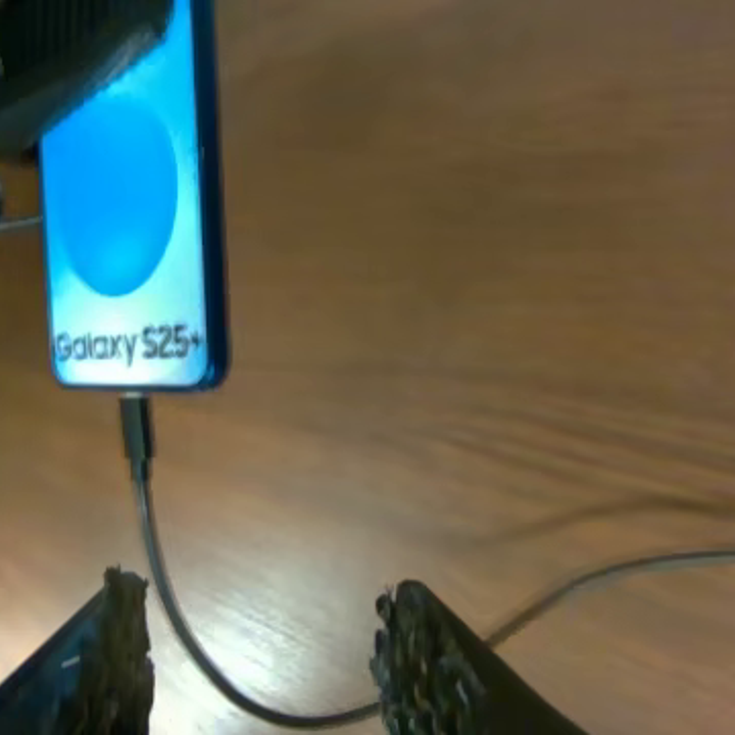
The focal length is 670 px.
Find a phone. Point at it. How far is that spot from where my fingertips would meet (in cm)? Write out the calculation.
Where the fingertips would meet: pixel (272, 608), depth ≈ 9.5 cm
Phone: pixel (131, 150), depth ≈ 18.1 cm
Forward = object depth - fingertip depth = 18.1 - 9.5 = 8.6 cm
Right of the fingertips ≈ -3.9 cm
Down from the fingertips ≈ -9.4 cm
Straight-line distance = √(forward² + right² + down²) = √(8.6² + (-3.9)² + (-9.4)²) = 13.3 cm
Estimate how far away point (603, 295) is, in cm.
31.6
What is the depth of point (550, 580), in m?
0.313
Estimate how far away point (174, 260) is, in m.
0.176
